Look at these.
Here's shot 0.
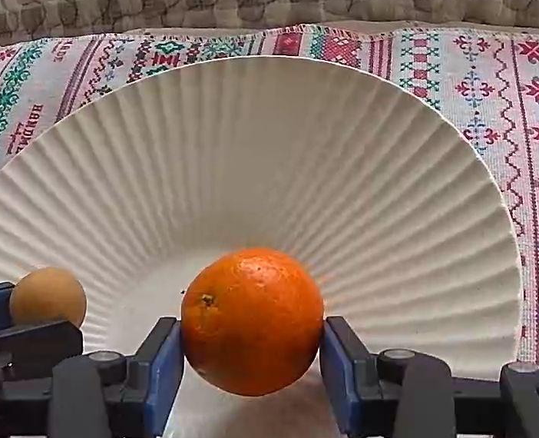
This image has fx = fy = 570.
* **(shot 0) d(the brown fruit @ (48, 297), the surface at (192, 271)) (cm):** 6
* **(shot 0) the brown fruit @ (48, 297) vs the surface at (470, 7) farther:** surface at (470, 7)
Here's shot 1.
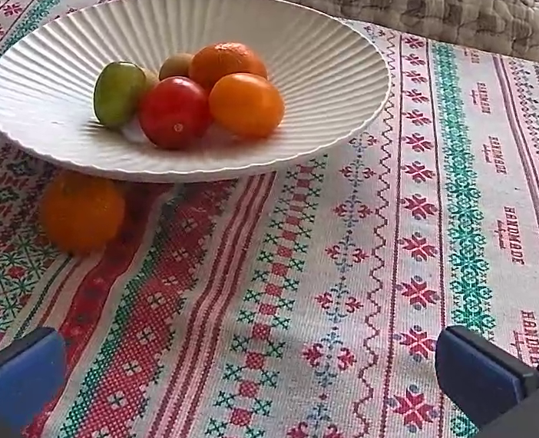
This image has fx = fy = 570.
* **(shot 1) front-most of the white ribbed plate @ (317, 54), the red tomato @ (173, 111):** red tomato
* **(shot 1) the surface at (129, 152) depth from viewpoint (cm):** 26
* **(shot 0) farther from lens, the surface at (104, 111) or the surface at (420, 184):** surface at (104, 111)
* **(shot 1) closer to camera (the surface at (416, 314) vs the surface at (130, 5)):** surface at (416, 314)
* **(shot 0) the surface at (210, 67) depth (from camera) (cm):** 24
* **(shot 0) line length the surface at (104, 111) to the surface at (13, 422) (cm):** 18
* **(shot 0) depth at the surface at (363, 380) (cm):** 10
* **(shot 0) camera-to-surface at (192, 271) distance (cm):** 22
